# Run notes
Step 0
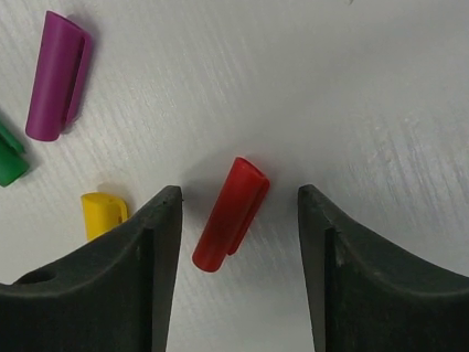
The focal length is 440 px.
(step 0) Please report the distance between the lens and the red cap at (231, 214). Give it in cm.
The photo places the red cap at (231, 214) at a depth of 14.6 centimetres.
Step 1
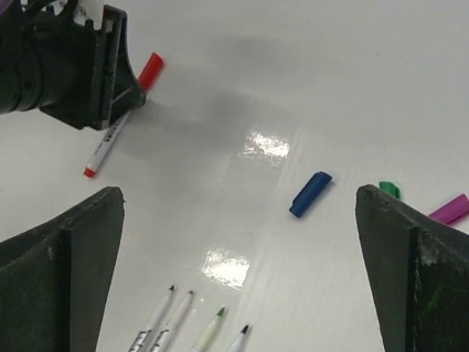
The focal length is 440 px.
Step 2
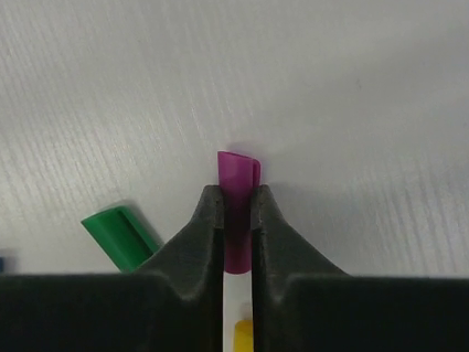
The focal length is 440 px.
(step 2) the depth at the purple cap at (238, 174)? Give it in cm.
The z-distance from the camera to the purple cap at (238, 174) is 14.2 centimetres.
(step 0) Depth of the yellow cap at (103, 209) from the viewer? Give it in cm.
The camera sees the yellow cap at (103, 209) at a depth of 15.0 centimetres.
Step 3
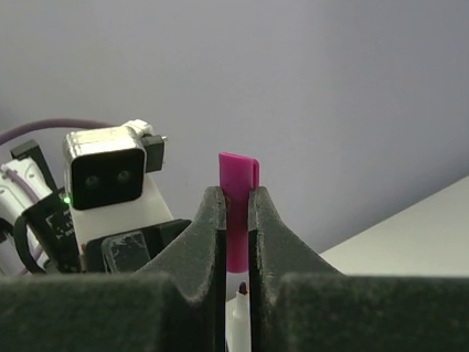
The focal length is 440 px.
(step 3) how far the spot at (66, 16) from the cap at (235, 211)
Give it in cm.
The estimated distance from the cap at (235, 211) to the spot at (66, 16) is 68.0 centimetres.
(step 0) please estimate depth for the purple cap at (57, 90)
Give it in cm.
The photo places the purple cap at (57, 90) at a depth of 14.0 centimetres.
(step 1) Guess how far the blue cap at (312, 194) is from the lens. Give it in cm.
The blue cap at (312, 194) has a depth from the camera of 34.0 centimetres.
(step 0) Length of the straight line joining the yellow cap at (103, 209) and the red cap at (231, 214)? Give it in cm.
The vector from the yellow cap at (103, 209) to the red cap at (231, 214) has a length of 4.4 centimetres.
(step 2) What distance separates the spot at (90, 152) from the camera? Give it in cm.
The z-distance from the camera to the spot at (90, 152) is 15.2 centimetres.
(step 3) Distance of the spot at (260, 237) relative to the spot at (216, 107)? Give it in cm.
The estimated distance from the spot at (260, 237) to the spot at (216, 107) is 67.1 centimetres.
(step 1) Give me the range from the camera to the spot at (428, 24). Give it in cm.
Along the camera's viewing axis, the spot at (428, 24) is 36.1 centimetres out.
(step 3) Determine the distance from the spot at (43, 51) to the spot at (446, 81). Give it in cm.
Going straight from the spot at (43, 51) to the spot at (446, 81) covers 71.1 centimetres.
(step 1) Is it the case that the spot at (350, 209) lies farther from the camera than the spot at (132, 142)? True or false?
false
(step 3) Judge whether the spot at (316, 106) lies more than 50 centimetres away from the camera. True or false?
true
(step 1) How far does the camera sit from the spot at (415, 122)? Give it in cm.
The spot at (415, 122) is at a depth of 33.9 centimetres.
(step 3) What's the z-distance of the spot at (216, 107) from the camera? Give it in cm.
The depth of the spot at (216, 107) is 75.5 centimetres.
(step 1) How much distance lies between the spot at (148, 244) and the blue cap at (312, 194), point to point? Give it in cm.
The spot at (148, 244) and the blue cap at (312, 194) are 14.9 centimetres apart.
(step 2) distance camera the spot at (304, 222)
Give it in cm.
From the lens, the spot at (304, 222) is about 15.3 centimetres away.
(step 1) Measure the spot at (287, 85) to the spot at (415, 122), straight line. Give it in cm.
The straight-line distance between the spot at (287, 85) and the spot at (415, 122) is 11.4 centimetres.
